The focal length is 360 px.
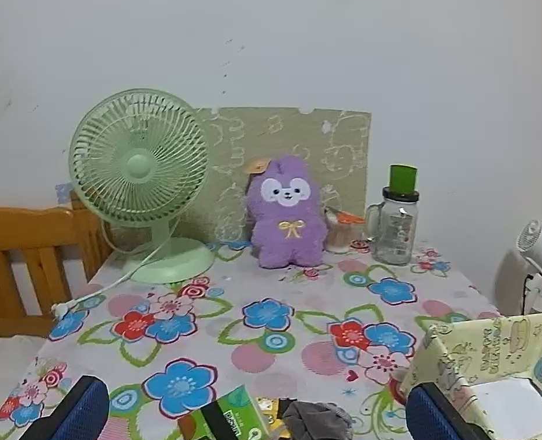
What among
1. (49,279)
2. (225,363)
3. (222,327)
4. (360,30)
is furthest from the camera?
(49,279)

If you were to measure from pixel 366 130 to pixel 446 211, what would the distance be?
283mm

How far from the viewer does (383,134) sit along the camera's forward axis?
29.03 inches

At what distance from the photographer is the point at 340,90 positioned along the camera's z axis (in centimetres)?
70.4

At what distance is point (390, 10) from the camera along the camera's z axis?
65.1 cm

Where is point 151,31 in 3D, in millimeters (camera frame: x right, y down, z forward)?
(-232, -392, 631)

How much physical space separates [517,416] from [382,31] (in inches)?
28.47

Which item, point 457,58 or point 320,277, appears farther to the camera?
point 457,58

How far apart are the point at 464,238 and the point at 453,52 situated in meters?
0.459

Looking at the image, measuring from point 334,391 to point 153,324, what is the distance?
26.7cm

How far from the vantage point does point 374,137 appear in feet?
2.422

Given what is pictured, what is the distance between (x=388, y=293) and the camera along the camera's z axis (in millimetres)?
560

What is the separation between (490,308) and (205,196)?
1.938ft

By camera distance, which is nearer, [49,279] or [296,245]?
[296,245]

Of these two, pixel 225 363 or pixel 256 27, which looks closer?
pixel 225 363

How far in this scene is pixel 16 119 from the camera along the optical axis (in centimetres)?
64.2

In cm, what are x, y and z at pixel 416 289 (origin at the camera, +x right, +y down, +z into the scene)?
(25.1, 11.3, 57.1)

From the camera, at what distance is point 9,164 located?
2.194 feet

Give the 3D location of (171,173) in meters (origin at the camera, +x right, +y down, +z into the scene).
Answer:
(-0.144, -0.070, 0.513)

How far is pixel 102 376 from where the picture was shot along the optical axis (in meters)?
0.362

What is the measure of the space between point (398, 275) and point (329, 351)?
26.9cm

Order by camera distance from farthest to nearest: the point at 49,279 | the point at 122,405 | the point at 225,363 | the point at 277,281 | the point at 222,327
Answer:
the point at 49,279, the point at 277,281, the point at 222,327, the point at 225,363, the point at 122,405

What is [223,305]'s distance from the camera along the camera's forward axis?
0.526 m
